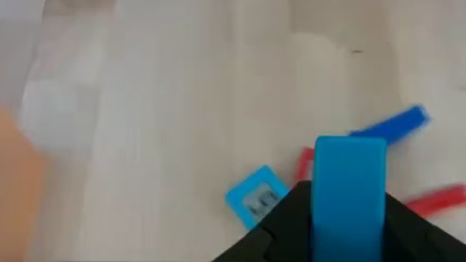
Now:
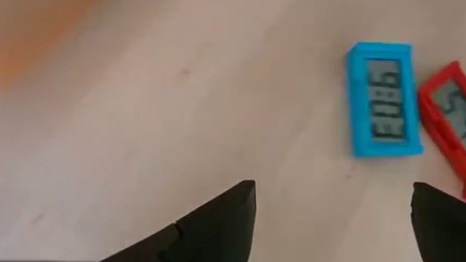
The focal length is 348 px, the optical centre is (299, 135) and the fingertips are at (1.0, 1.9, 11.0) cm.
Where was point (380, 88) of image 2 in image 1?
[265, 210]
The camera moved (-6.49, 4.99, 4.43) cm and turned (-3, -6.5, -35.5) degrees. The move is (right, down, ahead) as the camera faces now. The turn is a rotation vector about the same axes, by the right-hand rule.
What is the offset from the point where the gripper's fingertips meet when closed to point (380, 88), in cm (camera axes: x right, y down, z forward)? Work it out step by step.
In image 1: (265, 210)
Lens distortion: small
Corrected for the turn = (265, 210) rotated by (3, 6.5, 35.5) degrees = (271, 170)
Shift in x = 271 - 380 = -109 px
Pixels from centre = 271 - 299 = -28 px
Depth = (focal length * move right - pixels from centre * move ahead) / shift = (348 * (-6.49) - (-28) * 4.43) / (-109) = (-2258.52 - (-124.04)) / (-109) = -2134.48 / (-109) = 19.6 cm
Right of the camera = (x - centre x) * depth / focal length = (380 - 299) * 19.6 / 348 = 4.6 cm
Down from the camera = (y - centre y) * depth / focal length = (88 - 135) * 19.6 / 348 = -2.6 cm
Offset = (right, down, depth) - fingertips = (4.6, -2.6, 19.6) - (1.0, 1.9, 11.0) = (3.6, -4.5, 8.6) cm
Would closing now pinch that exact spot? no
